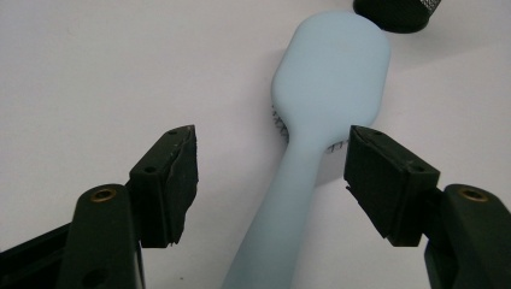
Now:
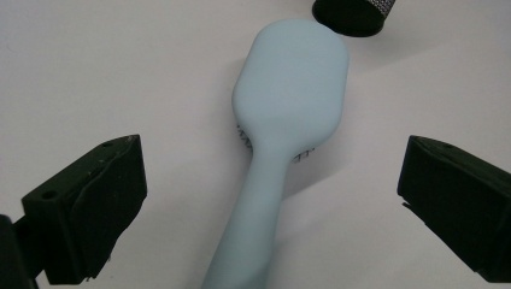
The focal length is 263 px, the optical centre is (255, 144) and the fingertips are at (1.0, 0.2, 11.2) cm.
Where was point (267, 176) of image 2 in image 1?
[302, 161]
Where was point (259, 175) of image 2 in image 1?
[295, 160]
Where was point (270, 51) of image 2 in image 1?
[311, 41]
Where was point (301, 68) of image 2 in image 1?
[342, 59]
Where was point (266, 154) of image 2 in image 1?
[302, 141]
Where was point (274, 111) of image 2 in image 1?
[312, 100]
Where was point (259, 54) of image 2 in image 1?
[300, 44]
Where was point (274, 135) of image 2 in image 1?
[310, 123]
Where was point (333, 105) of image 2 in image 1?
[371, 97]
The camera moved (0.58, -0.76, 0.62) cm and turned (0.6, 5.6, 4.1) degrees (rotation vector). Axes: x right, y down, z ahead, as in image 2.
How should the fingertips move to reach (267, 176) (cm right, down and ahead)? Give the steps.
Match in image 1: (302, 161)
Lens distortion: small
Without the rotation = (302, 161) rotated by (-0.6, -5.6, -4.1) degrees = (277, 161)
Disparity in y = 161 − 176 = -15 px
Pixels from centre = 161 − 144 = 17 px
Depth = (focal length × move down − pixels from centre × move ahead) ÷ disparity = (263 × (-0.76) − 17 × 0.62) ÷ (-15) = (-199.88 − 10.54) ÷ (-15) = -210.42 ÷ (-15) = 14.0 cm
Right of the camera = (x − centre x) × depth ÷ focal length = (267 − 255) × 14.0 ÷ 263 = 0.6 cm
Down from the camera = (y − centre y) × depth ÷ focal length = (176 − 144) × 14.0 ÷ 263 = 1.7 cm
Offset = (right, down, depth) − fingertips = (0.6, 1.7, 14.0) − (1.0, 0.2, 11.2) = (-0.4, 1.5, 2.8) cm
Between the fingers? no
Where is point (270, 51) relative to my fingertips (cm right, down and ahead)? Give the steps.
Match in image 1: (311, 41)
Lens distortion: small
Without the rotation = (311, 41) rotated by (-0.6, -5.6, -4.1) degrees = (277, 43)
Disparity in y = 43 − 51 = -8 px, too small to triangulate
Estimated depth ≈ 18.3 cm
Right of the camera = (x − centre x) × depth ÷ focal length = (270 − 255) × 18.3 ÷ 263 = 1.0 cm
Down from the camera = (y − centre y) × depth ÷ focal length = (51 − 144) × 18.3 ÷ 263 = -6.5 cm
Offset = (right, down, depth) − fingertips = (1.0, -6.5, 18.3) − (1.0, 0.2, 11.2) = (0.0, -6.7, 7.1) cm
Between the fingers? no
